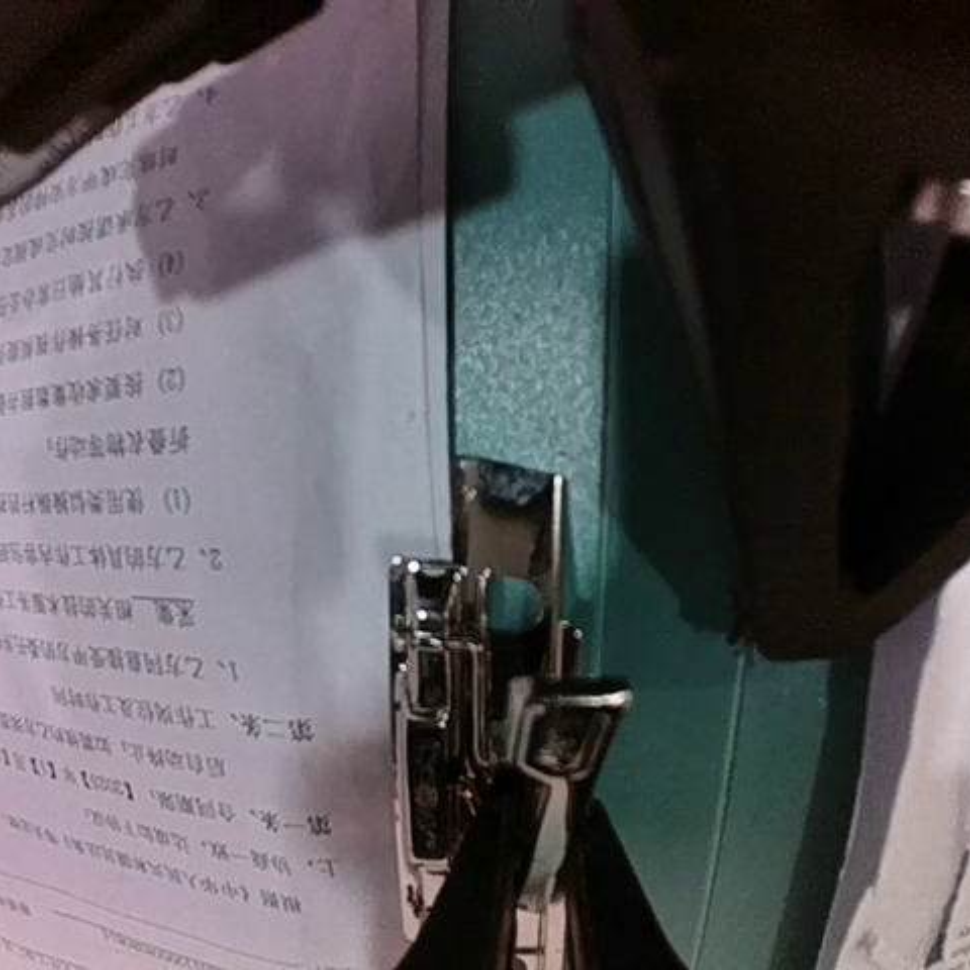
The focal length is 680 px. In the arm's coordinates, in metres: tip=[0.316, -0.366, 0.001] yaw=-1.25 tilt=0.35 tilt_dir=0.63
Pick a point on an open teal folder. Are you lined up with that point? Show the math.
Open teal folder: pixel (524, 304)
Where the gripper would land: (544, 822)
Offset right in the picture ≈ -0.004 m
Offset up in the picture ≈ 0.076 m
Picture right, in the arm's axes = (cos(yaw), sin(yaw)) = (cos(-1.25), sin(-1.25)) = (0.315, -0.949)
Picture up, in the arm's axes = (-sin(yaw), cos(yaw)) = (0.949, 0.315)
Move = offset right · picture right + offset up · picture up = -0.004 · (0.315, -0.949) + 0.076 · (0.949, 0.315) = (0.071, 0.028) m
Target = tip + move = (0.316, -0.366) + (0.071, 0.028) = (0.387, -0.338) m
Length of the move = √(0.071² + 0.028²) = 0.076 m
Lined up (within 0.02 m)? 0.076 ≥ 0.02, so no
